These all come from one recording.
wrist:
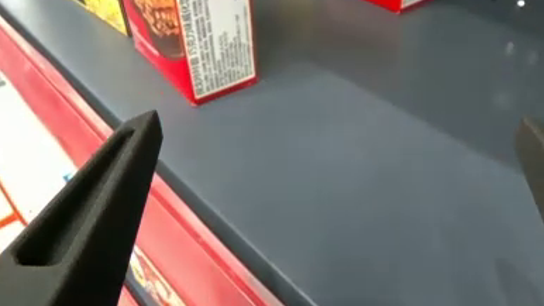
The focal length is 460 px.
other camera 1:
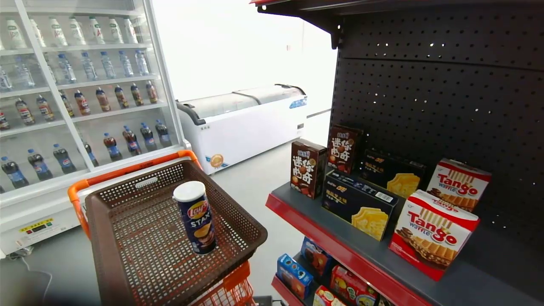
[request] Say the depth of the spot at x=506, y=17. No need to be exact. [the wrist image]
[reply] About 383 millimetres.
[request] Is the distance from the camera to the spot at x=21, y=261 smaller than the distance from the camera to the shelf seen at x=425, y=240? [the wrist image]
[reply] Yes.
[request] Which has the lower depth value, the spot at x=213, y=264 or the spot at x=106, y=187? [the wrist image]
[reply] The spot at x=106, y=187.
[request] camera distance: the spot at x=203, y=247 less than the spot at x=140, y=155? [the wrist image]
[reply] No.
